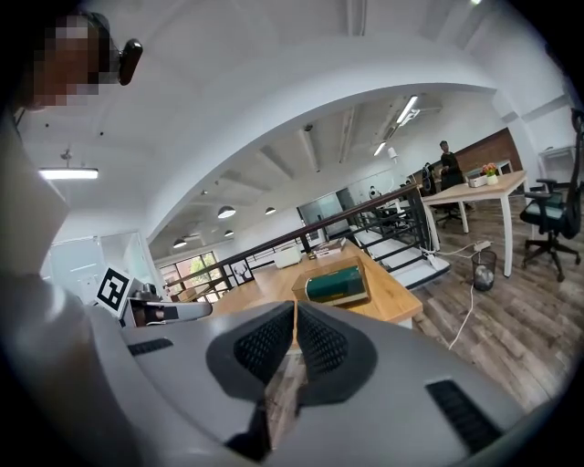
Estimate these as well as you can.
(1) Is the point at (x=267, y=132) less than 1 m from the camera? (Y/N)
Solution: N
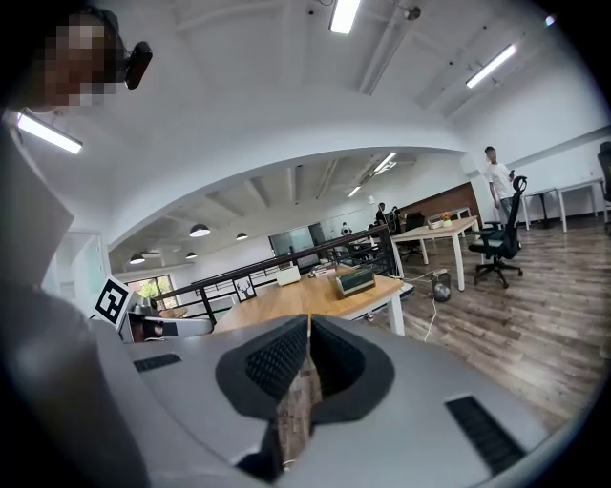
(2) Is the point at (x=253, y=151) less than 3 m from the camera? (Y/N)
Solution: Y
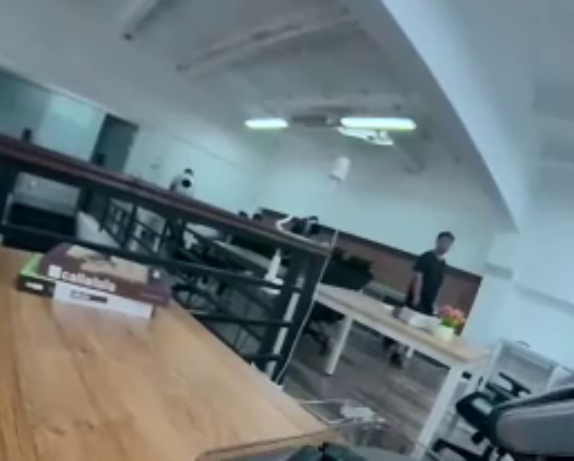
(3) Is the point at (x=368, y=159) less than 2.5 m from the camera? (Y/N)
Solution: N
